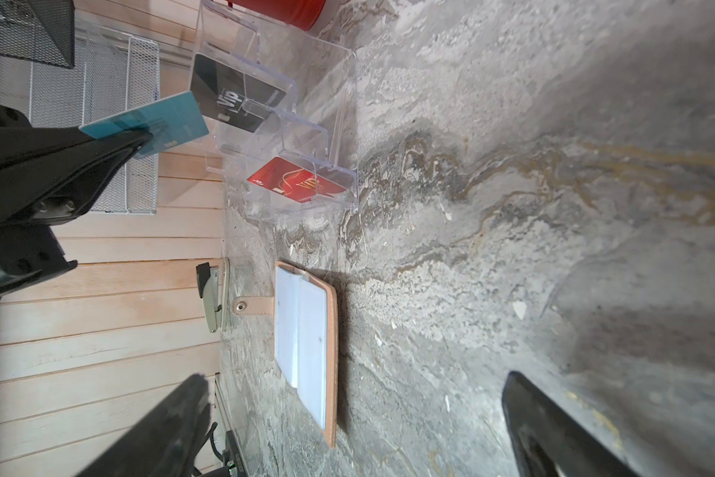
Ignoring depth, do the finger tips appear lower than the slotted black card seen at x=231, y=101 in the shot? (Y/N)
Y

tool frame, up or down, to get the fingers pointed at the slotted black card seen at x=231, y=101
Up

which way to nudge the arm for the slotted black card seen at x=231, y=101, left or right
Left

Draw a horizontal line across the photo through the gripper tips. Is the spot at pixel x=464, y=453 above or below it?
Below

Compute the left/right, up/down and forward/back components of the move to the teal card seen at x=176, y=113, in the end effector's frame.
10.0 centimetres left, 5.9 centimetres up, 12.2 centimetres forward

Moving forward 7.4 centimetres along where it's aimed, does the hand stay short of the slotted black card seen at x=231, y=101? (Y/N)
Y

